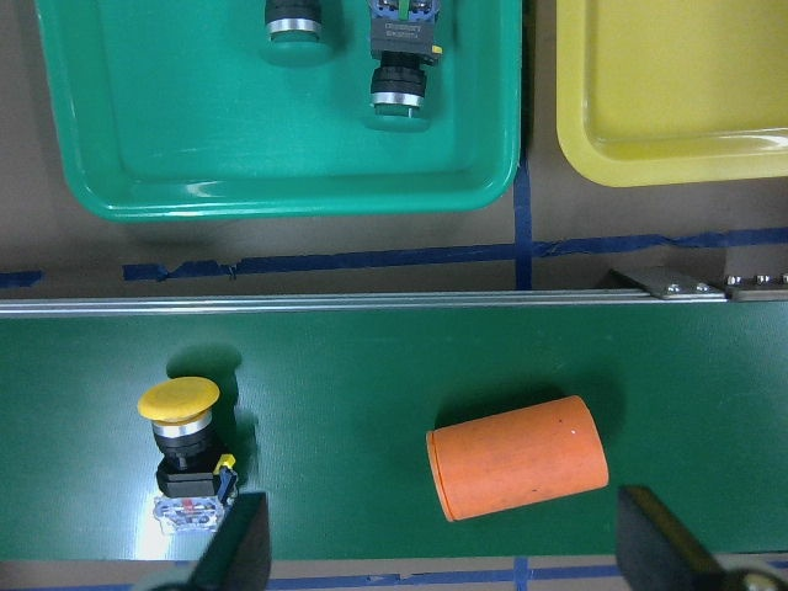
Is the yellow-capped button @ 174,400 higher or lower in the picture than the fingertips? Higher
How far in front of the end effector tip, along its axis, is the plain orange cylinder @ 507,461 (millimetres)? Approx. 113 mm
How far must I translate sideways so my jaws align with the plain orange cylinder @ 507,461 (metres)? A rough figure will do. Right 0.04 m
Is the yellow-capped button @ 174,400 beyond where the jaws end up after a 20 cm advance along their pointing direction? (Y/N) N
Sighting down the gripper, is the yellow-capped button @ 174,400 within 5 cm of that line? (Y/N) N
